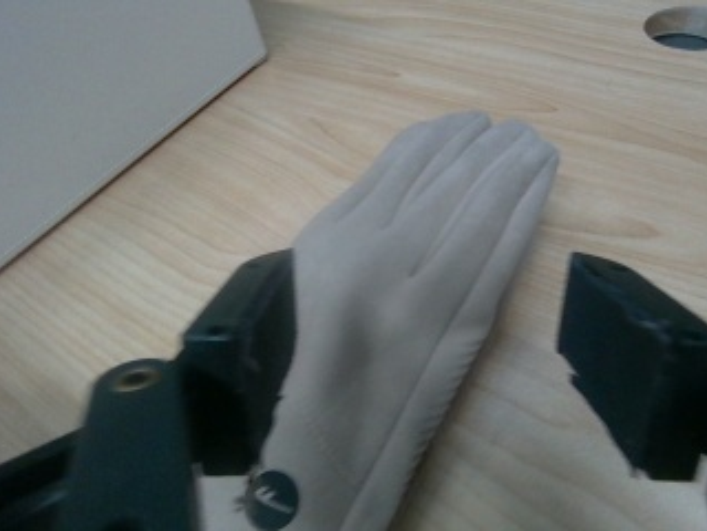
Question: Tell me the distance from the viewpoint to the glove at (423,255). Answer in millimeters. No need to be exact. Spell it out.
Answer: One hundred sixty-four millimetres

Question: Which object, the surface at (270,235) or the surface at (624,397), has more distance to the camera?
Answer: The surface at (270,235)

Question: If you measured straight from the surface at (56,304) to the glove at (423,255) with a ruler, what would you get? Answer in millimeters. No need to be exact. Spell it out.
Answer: One hundred seventy-seven millimetres

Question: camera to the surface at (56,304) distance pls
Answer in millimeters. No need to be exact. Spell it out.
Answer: Two hundred thirty-two millimetres

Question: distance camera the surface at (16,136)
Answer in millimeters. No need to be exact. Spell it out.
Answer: Two hundred thirty-four millimetres

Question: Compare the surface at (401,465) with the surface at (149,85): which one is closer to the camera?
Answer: The surface at (401,465)

